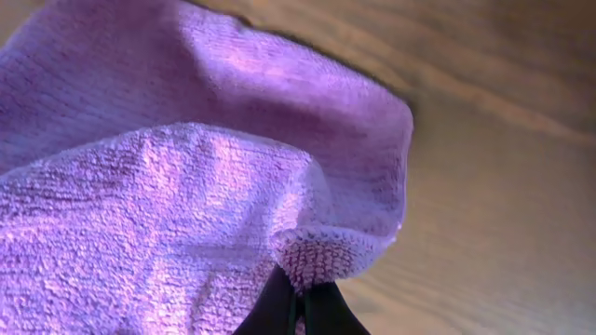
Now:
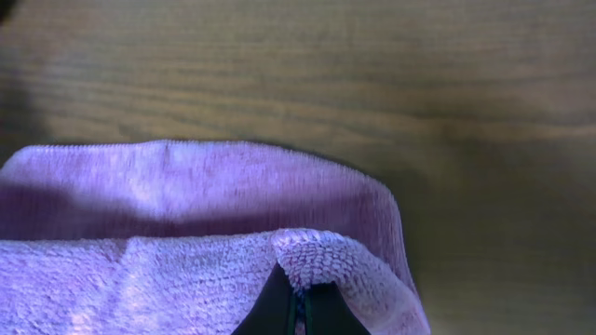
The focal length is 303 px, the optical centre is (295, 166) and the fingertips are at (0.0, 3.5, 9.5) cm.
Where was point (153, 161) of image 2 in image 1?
[224, 29]
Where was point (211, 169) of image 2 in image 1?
[274, 54]
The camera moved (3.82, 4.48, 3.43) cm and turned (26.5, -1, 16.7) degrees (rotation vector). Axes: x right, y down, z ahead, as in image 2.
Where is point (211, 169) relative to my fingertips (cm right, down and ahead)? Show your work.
Match in image 1: (274, 54)
Lens distortion: small
Without the rotation = (274, 54) rotated by (-26.5, 1, -16.7) degrees = (271, 206)
Shift in x = 271 - 211 = 60 px
Pixels from centre = 271 - 295 = -24 px
Depth = (focal length * move right - pixels from centre * move ahead) / shift = (303 * 3.82 - (-24) * 3.43) / 60 = (1157.46 - (-82.32)) / 60 = 1239.78 / 60 = 20.7 cm
Right of the camera = (x - centre x) * depth / focal length = (211 - 295) * 20.7 / 303 = -5.7 cm
Down from the camera = (y - centre y) * depth / focal length = (169 - 166) * 20.7 / 303 = 0.2 cm
From the fingertips = (right, down, depth) - fingertips = (-5.7, 0.2, 20.7) - (0.0, 3.5, 9.5) = (-5.7, -3.3, 11.2) cm
Is that point where the fingertips would close? no
